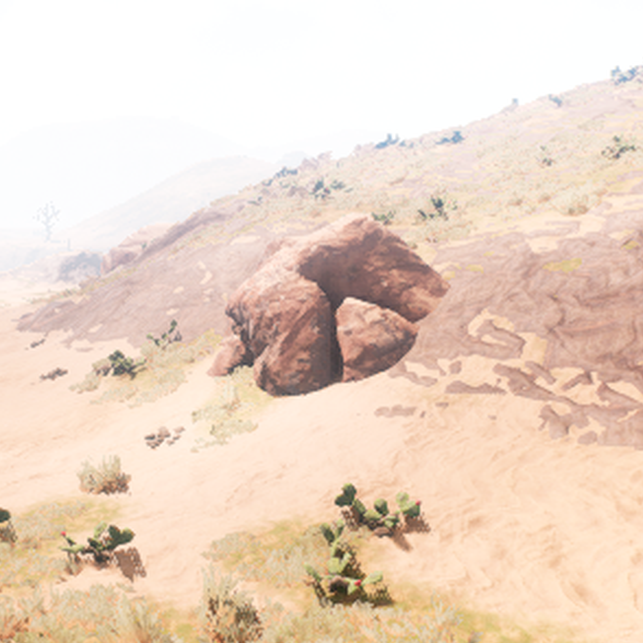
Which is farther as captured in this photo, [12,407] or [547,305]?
[12,407]

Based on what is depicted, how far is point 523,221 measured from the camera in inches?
563

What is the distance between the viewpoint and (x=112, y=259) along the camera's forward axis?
41313 mm

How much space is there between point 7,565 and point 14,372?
11.3 meters

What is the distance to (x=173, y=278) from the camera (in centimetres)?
1887

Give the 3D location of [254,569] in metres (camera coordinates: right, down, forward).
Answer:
(-0.64, 2.23, 6.32)

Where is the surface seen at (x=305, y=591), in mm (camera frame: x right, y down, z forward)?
(-191, 2360, 6228)

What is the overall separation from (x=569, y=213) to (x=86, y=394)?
976cm

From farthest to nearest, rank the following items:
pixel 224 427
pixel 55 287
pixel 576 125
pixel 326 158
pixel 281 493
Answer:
1. pixel 55 287
2. pixel 326 158
3. pixel 576 125
4. pixel 224 427
5. pixel 281 493

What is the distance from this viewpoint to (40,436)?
37.0 feet

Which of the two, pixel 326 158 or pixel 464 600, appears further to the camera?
pixel 326 158

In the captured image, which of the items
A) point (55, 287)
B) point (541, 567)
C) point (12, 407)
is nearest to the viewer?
point (541, 567)

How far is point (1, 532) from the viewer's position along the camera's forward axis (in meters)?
7.15

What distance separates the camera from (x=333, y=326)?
12.0 metres

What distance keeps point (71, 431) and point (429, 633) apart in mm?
7813

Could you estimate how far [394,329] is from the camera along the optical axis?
38.4 ft

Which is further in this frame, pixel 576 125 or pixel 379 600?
pixel 576 125

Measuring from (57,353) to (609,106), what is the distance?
16952 mm

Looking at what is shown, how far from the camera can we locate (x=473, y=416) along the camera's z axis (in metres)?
9.54

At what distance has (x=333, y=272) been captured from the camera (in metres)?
12.6

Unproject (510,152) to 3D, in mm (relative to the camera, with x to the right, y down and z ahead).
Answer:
(4948, -4620, 19917)

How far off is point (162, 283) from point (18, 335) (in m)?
8.19

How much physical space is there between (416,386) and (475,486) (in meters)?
2.72
